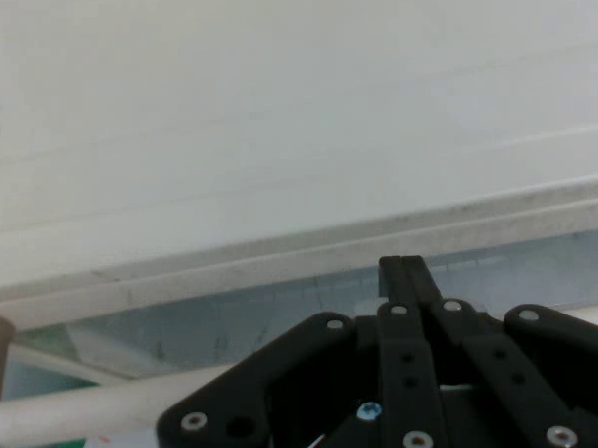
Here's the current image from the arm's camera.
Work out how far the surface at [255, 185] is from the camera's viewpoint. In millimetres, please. Looks like 223mm.
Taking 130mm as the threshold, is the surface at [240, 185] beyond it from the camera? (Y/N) Y.
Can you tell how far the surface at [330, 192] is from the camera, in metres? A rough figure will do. Estimated at 0.22m.
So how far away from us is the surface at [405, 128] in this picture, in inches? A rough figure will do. About 9in from the camera.
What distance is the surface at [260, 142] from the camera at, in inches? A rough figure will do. The surface at [260, 142] sits about 9in away.
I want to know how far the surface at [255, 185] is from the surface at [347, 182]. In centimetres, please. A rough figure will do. Estimated: 3cm.
